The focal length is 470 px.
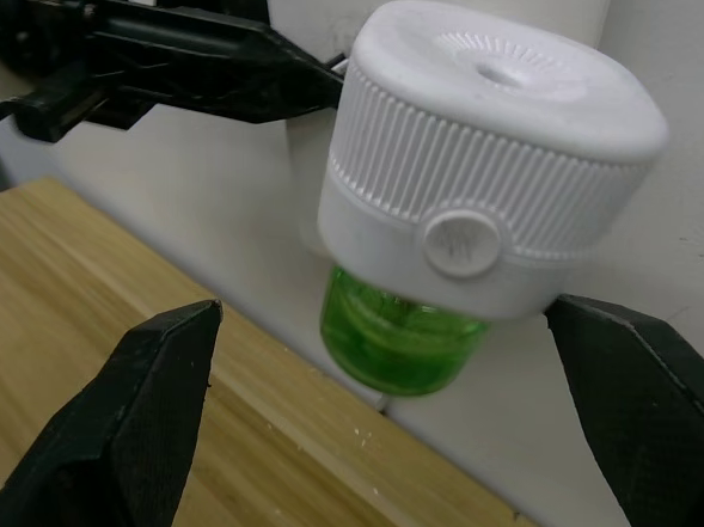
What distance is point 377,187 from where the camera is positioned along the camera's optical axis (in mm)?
80

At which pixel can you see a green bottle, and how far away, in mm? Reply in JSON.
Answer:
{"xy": [399, 335], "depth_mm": 114}

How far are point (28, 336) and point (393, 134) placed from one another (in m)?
0.435

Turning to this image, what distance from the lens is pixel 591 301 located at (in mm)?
91

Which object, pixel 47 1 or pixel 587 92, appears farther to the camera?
pixel 47 1

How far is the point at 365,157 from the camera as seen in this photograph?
7.9 centimetres

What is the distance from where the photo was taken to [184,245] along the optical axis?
424 millimetres

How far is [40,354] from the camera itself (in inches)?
14.88

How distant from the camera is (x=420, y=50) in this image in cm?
7.8

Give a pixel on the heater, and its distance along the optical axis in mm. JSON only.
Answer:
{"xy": [489, 157], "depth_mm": 71}

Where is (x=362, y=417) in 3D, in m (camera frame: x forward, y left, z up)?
(0.346, -0.008, -0.115)

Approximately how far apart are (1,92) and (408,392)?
0.154 m

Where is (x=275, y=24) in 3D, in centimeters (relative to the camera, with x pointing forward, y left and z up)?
(12.9, 2.1, 6.7)

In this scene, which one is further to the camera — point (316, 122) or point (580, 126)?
point (316, 122)

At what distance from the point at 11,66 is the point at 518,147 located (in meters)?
0.149

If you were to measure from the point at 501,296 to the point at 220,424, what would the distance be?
30.2cm

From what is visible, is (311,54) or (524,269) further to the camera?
(311,54)

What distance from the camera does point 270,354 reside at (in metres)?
0.384

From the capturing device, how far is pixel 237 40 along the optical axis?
12.7 cm
